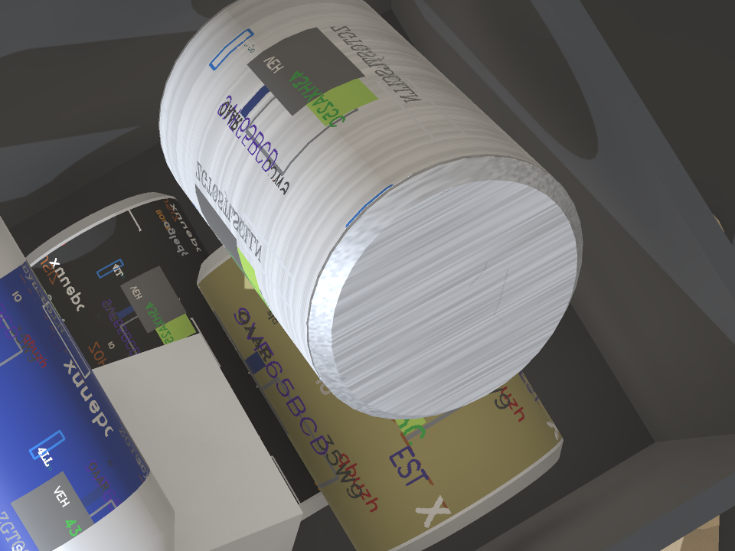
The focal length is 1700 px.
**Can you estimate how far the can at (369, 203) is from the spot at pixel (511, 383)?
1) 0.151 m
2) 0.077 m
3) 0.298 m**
1

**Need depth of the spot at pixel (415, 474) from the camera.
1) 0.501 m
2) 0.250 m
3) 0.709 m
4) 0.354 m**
1

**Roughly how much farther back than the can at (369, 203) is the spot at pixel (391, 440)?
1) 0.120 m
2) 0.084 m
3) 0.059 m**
1

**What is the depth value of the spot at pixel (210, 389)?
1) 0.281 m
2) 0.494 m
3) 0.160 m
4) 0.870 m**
2

